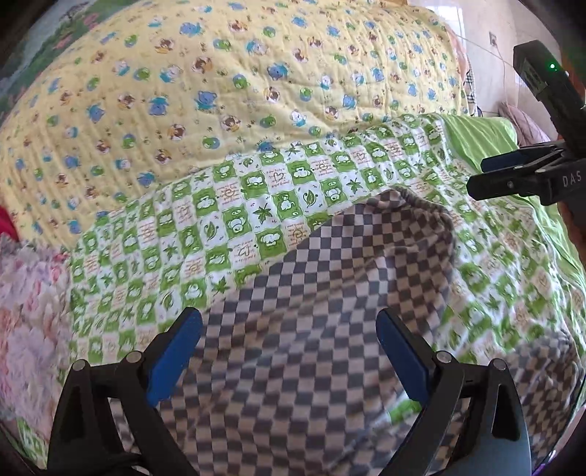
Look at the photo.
Out of the checkered pants at 329,311 and the yellow animal-print quilt at 238,80, which is closer in? Answer: the checkered pants
Out of the green-and-white patterned sheet at 227,219 and point 227,311, which is closer in? Answer: point 227,311
Out of point 222,373 and the gathered cuff at 420,204, which is closer in? Answer: point 222,373
Out of point 416,90 and point 154,307, which is closer in? Answer: point 154,307
